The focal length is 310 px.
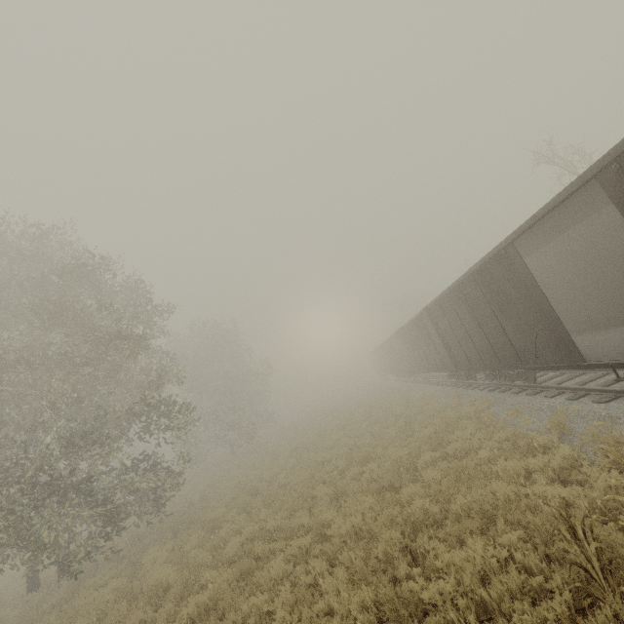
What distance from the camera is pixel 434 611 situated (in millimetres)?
4473

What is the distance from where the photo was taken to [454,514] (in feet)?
21.7

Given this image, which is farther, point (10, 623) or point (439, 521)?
point (10, 623)

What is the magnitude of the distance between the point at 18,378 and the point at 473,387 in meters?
21.1

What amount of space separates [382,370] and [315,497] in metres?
33.6

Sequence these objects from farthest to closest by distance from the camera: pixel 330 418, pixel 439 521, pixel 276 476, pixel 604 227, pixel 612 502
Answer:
pixel 330 418, pixel 276 476, pixel 604 227, pixel 439 521, pixel 612 502

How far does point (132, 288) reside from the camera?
1805 cm

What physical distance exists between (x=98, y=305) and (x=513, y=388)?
1877cm

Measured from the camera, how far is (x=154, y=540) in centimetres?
1385

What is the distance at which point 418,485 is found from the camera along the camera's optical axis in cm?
807

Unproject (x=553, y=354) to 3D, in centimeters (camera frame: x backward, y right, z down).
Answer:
(-839, 649, 114)

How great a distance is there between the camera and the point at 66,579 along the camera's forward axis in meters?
12.7

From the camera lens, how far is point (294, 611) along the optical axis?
5629 millimetres

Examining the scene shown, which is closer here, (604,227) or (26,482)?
(604,227)

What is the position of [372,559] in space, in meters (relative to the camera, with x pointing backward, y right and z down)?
(-5.97, 1.17, 4.73)

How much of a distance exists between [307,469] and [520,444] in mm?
9820

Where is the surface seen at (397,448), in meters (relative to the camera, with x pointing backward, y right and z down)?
(-12.45, 3.40, 5.43)

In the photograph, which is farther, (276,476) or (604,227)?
(276,476)

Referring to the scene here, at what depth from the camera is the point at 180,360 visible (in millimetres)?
31641

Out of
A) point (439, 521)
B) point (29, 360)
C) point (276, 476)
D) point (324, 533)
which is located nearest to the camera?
point (439, 521)

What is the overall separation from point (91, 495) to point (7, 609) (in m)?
7.81
